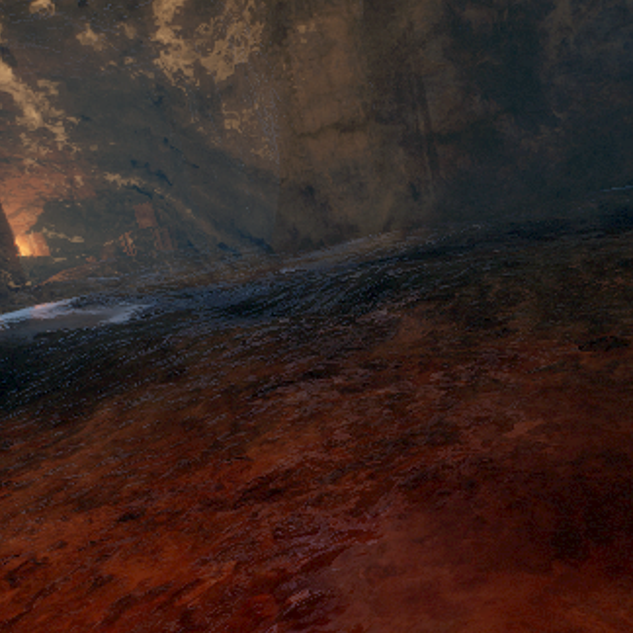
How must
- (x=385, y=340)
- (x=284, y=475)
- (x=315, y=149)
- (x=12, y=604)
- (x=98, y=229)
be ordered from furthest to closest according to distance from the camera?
(x=98, y=229), (x=315, y=149), (x=385, y=340), (x=284, y=475), (x=12, y=604)

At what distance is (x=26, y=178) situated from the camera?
677 inches

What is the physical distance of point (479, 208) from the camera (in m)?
9.51

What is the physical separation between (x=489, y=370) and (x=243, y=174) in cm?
1269

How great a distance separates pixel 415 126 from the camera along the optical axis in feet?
31.8

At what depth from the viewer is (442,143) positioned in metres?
9.83

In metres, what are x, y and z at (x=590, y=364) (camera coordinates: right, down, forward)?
(1.04, 0.18, 2.20)

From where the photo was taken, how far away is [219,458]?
7.23 ft

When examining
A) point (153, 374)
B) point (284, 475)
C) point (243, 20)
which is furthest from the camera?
point (243, 20)

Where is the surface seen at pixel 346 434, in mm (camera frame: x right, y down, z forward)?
(116, 397, 2104)

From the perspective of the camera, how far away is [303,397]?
8.45ft

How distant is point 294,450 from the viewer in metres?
2.11

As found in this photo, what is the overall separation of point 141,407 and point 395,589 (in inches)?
78.1

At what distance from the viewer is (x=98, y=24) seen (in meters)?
12.9

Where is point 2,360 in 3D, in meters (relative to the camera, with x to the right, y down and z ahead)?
(-2.33, 0.35, 5.39)

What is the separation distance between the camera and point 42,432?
3008 millimetres

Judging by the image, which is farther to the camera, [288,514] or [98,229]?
[98,229]

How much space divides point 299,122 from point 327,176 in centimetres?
86

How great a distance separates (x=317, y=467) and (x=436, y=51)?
9.17 m

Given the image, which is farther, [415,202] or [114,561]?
[415,202]

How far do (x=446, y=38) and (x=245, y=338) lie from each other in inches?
317

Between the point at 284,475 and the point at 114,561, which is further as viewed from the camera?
the point at 284,475

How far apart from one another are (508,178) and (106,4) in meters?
7.35
